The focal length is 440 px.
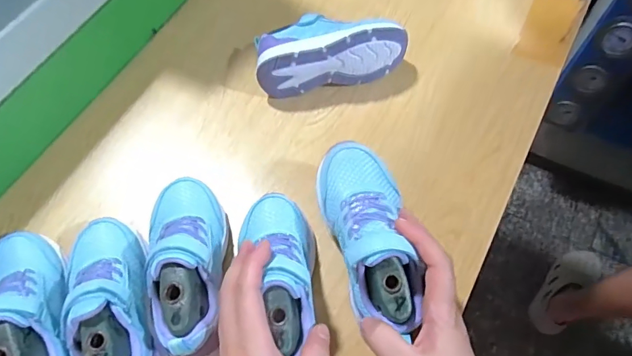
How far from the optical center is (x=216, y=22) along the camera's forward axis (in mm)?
579

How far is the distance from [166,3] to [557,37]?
0.492 meters

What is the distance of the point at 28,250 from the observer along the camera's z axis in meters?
0.399

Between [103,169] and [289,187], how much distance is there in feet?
0.668

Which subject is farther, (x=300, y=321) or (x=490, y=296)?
(x=490, y=296)

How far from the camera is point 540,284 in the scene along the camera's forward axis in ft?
3.809

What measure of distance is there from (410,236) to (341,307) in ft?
0.364

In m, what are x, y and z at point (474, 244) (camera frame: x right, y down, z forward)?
(0.154, 0.065, 0.432)

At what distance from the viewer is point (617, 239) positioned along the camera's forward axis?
122.4 cm

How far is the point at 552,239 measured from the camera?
4.040 feet

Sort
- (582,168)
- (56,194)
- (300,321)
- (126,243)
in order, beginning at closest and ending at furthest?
(300,321)
(126,243)
(56,194)
(582,168)

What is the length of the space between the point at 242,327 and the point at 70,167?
0.309 metres

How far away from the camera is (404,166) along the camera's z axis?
0.477 meters

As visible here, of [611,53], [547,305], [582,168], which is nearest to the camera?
[611,53]

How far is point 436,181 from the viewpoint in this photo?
1.544 ft

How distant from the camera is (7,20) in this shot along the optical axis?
0.416m

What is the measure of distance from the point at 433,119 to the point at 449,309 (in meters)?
0.244

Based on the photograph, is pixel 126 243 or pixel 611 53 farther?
pixel 611 53

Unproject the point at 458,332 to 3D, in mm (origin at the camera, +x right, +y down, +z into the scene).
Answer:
(105, 113, 324)

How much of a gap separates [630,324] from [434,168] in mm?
1000

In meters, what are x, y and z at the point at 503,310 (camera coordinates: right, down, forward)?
(0.491, 0.346, 1.158)

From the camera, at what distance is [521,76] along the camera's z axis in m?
0.529
